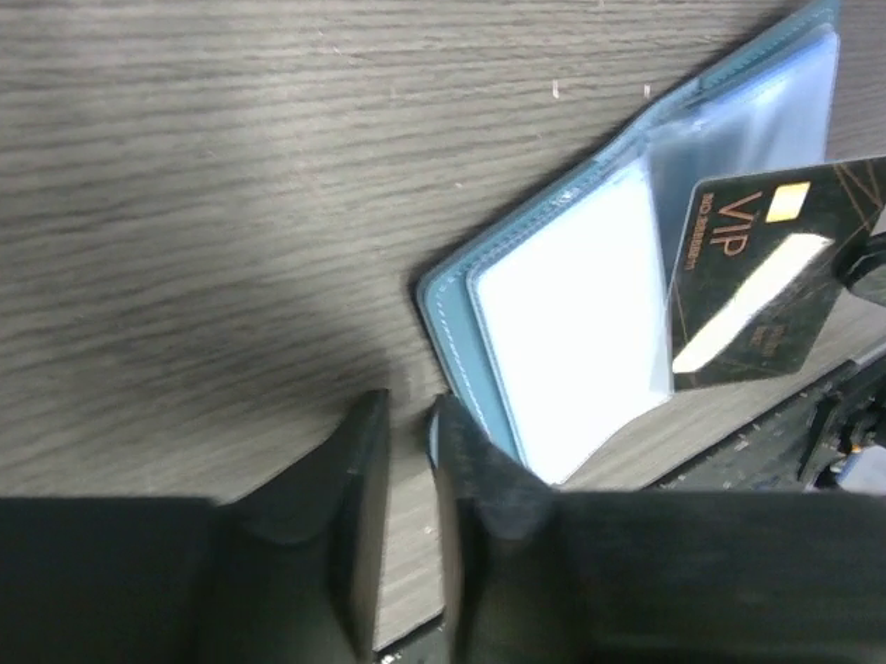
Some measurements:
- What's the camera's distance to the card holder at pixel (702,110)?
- Looks like 16.0 cm.
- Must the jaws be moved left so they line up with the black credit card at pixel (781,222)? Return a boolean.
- false
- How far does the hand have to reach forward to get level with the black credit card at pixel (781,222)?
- It's 4.4 cm.
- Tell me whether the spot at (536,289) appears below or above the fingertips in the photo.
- The spot at (536,289) appears above the fingertips in the photo.
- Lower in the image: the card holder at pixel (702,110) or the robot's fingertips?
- The robot's fingertips are lower in the image.
